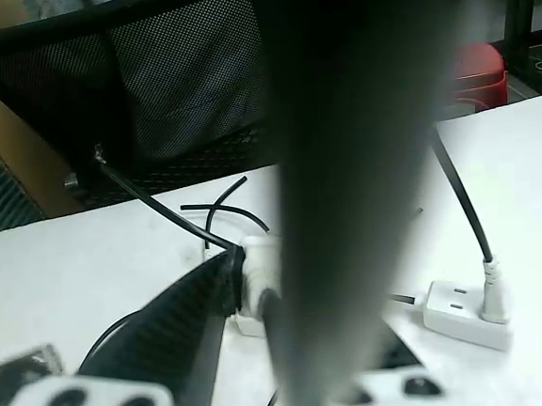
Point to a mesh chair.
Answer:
(180, 92)

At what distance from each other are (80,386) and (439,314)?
0.772ft

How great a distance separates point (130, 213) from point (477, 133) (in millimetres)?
360

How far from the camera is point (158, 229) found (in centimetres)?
41.8

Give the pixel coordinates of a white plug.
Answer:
(256,284)

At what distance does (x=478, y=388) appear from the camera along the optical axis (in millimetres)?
236

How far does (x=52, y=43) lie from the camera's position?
590mm

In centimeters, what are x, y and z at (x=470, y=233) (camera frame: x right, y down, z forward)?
(14.9, 2.3, 32.4)

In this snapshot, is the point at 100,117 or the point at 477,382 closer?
the point at 477,382

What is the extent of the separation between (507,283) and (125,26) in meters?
0.557

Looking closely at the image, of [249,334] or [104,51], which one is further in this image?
[104,51]

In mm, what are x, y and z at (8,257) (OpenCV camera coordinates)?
(-279, 58, 456)

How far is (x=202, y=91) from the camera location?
68.0 centimetres

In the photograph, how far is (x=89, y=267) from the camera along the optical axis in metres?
0.404

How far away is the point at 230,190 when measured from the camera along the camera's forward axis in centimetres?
43.5

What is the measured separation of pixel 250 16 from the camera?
24.04 inches

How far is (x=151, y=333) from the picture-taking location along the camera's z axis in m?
0.094

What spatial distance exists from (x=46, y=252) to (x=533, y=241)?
1.443 ft

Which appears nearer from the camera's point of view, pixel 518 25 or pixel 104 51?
pixel 104 51
